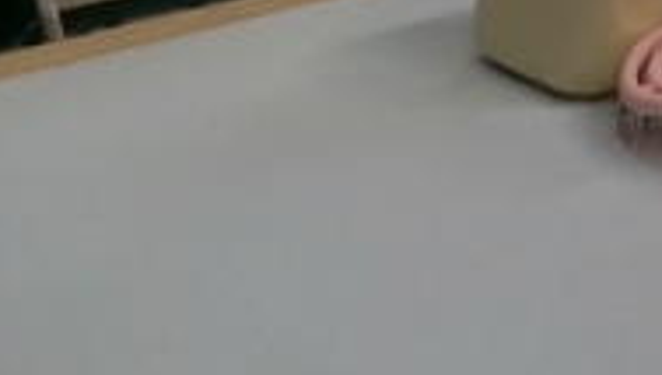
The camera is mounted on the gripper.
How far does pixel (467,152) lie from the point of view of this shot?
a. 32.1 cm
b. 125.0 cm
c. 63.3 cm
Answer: a
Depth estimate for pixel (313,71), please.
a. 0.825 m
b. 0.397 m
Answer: b
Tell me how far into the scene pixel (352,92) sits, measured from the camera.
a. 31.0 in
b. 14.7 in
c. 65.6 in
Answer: b
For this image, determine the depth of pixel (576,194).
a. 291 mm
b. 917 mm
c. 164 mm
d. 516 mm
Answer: a
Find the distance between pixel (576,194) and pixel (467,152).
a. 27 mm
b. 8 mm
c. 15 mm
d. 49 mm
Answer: d
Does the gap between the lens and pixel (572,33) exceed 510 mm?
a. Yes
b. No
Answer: b
